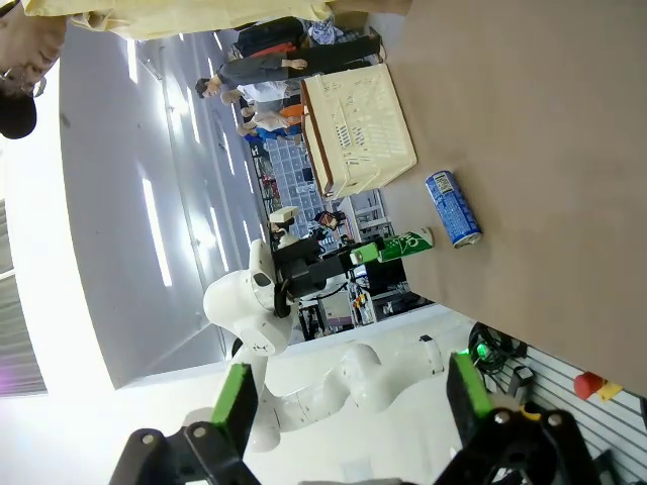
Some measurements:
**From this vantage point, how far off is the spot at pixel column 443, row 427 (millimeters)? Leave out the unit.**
2039

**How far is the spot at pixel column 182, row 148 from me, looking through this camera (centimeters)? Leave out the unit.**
443.2

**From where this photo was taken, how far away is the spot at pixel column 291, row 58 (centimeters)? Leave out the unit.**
301.1

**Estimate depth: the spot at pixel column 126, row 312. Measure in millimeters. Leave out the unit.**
2511

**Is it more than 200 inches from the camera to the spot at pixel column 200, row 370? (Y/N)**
N

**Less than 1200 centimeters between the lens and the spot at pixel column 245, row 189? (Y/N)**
Y

